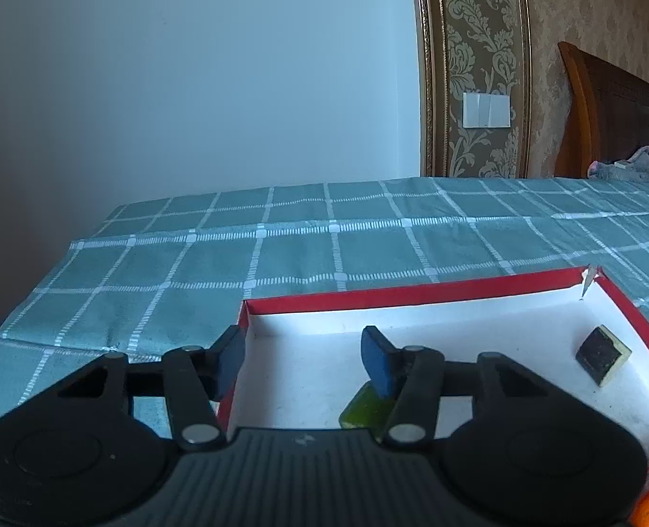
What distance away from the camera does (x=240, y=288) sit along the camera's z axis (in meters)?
0.333

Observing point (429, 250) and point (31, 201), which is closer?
point (429, 250)

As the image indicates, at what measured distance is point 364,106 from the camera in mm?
757

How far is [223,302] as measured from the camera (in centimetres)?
31.4

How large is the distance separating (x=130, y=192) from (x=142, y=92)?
0.729ft

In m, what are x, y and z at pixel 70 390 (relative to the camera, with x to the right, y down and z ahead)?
(-0.061, 0.032, 0.066)

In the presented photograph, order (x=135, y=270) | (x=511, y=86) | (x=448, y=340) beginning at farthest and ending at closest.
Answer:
(x=511, y=86) → (x=135, y=270) → (x=448, y=340)

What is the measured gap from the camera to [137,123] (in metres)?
0.621

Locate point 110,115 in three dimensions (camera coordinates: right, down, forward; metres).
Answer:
(-0.444, -0.306, 0.592)

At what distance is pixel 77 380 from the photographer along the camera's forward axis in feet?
0.230

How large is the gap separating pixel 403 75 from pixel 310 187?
41.2 centimetres

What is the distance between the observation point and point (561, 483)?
0.136 ft

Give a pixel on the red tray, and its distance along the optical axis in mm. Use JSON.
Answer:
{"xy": [409, 295], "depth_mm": 262}

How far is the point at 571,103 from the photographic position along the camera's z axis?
33.89 inches

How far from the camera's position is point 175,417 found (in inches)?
2.56

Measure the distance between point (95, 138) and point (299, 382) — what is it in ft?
2.267

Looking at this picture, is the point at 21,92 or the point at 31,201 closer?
the point at 21,92

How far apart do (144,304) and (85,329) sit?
0.066m
